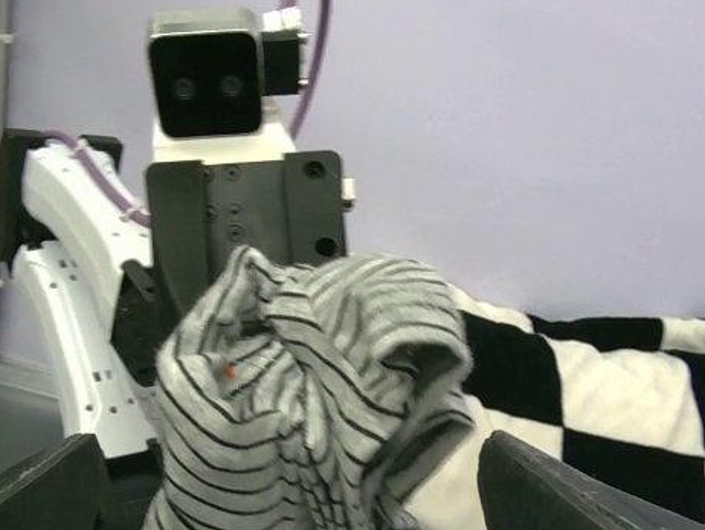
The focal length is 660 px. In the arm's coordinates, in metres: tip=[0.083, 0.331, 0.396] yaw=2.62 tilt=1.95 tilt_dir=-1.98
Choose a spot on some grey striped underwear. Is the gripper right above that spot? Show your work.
Grey striped underwear: pixel (318, 362)
Going straight down, the gripper lands at: (285, 447)
Error right in the image: about 0.003 m
Error up in the image: about 0.011 m
Image right, in the arm's axes = (cos(yaw), sin(yaw)) = (cos(2.62), sin(2.62)) = (-0.867, 0.498)
Image up, in the arm's axes = (-sin(yaw), cos(yaw)) = (-0.498, -0.867)
Move = error right * image right + error up * image up = 0.003 * (-0.867, 0.498) + 0.011 * (-0.498, -0.867) = (-0.008, -0.008) m
Goal = tip + move = (0.083, 0.331) + (-0.008, -0.008) = (0.075, 0.323) m
Distance to move = sqrt((-0.008)^2 + (-0.008)^2) = 0.011 m
Lined up (within 0.02 m)? 0.011 < 0.02, so yes
